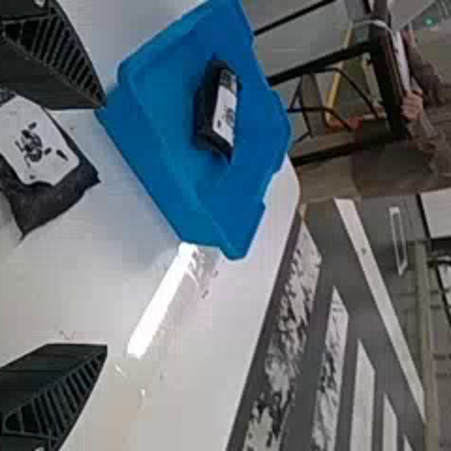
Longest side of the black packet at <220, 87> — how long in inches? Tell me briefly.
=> Best guess, 5.1 inches.
